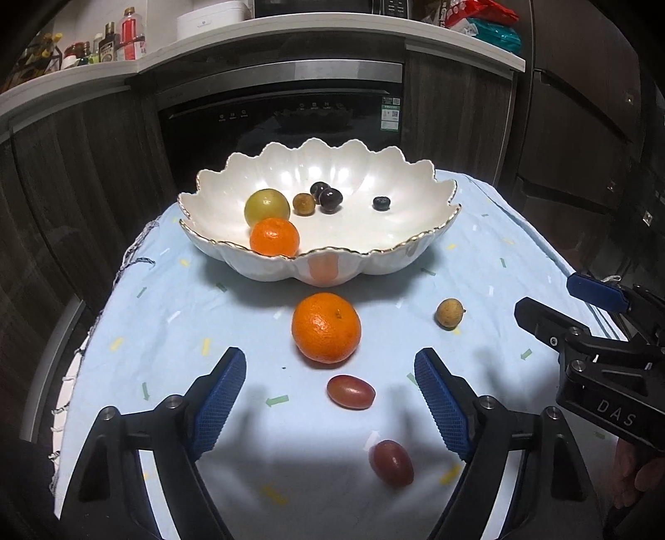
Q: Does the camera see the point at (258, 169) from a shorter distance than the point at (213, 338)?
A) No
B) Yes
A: A
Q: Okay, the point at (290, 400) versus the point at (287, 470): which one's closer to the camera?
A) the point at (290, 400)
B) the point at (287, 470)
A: B
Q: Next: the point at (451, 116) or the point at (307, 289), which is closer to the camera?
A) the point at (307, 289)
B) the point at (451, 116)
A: A
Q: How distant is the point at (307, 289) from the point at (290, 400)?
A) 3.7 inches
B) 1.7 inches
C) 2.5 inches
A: A
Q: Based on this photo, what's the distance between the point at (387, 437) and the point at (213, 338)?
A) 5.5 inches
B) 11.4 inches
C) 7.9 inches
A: A
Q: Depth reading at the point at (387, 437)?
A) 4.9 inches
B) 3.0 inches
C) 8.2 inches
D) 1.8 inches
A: A
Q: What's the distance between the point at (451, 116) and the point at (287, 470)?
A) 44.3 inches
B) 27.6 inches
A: B
